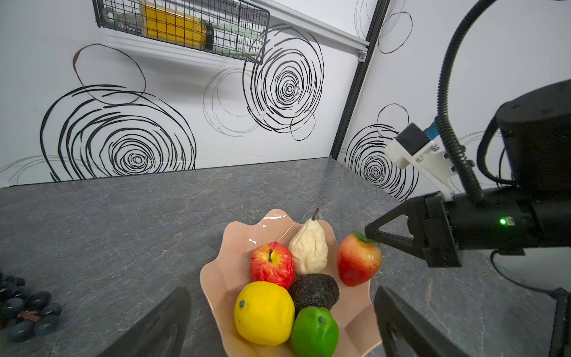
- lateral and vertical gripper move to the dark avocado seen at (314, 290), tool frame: 43 mm right, 157 mm down
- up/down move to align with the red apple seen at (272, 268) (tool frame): 138 mm down
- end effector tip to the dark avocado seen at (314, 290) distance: 201 mm
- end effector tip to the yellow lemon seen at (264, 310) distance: 144 mm
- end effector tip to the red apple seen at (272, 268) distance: 195 mm
